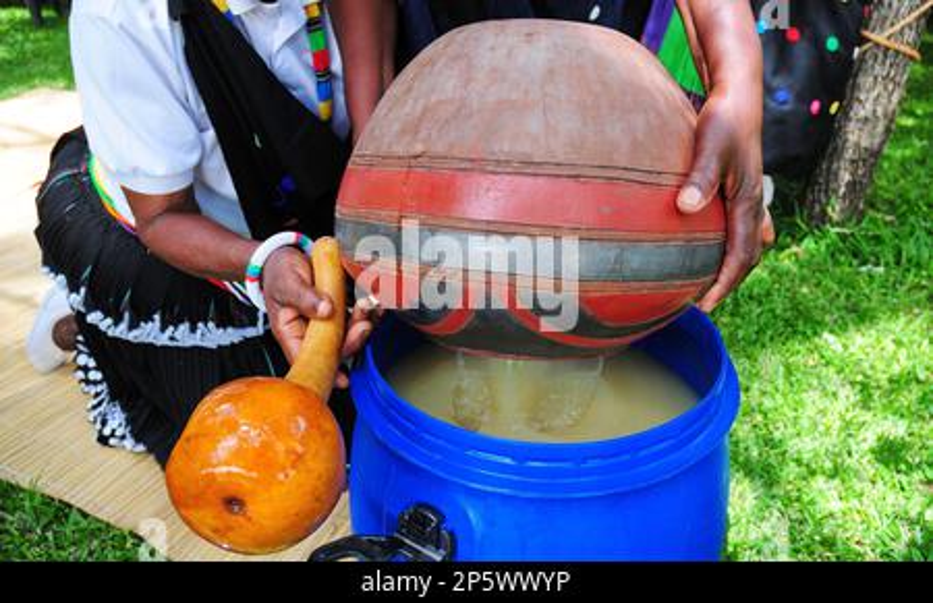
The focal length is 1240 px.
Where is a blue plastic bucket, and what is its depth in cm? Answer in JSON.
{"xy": [554, 477], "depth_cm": 99.6}
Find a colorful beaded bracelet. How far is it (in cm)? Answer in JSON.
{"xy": [264, 257], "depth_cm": 119.8}
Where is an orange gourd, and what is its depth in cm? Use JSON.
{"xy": [266, 442], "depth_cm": 92.6}
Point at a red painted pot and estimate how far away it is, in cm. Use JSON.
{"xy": [531, 193], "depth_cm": 95.8}
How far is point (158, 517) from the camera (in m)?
1.527
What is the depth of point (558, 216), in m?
0.958
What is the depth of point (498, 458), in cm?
99.7
